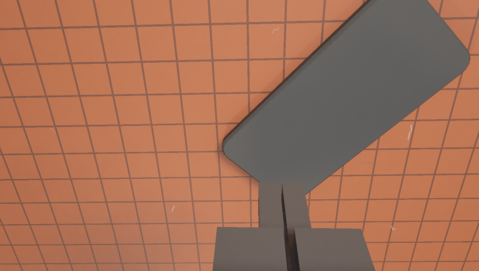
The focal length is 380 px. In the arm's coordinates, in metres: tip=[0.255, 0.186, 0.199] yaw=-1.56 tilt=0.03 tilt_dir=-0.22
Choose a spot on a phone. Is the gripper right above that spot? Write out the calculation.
Phone: pixel (348, 93)
Spot straight below the gripper: (264, 67)
Gap right in the image ≈ 0.049 m
Gap up in the image ≈ -0.014 m
Image right, in the arm's axes = (cos(yaw), sin(yaw)) = (cos(-1.56), sin(-1.56)) = (0.011, -1.000)
Image up, in the arm's axes = (-sin(yaw), cos(yaw)) = (1.000, 0.011)
Move = gap right * image right + gap up * image up = 0.049 * (0.011, -1.000) + (-0.014) * (1.000, 0.011) = (-0.013, -0.049) m
Target = tip + move = (0.255, 0.186) + (-0.013, -0.049) = (0.242, 0.137) m
Distance to move = sqrt((-0.013)^2 + (-0.049)^2) = 0.051 m
Lined up (within 0.02 m)? 0.051 >= 0.02, so no
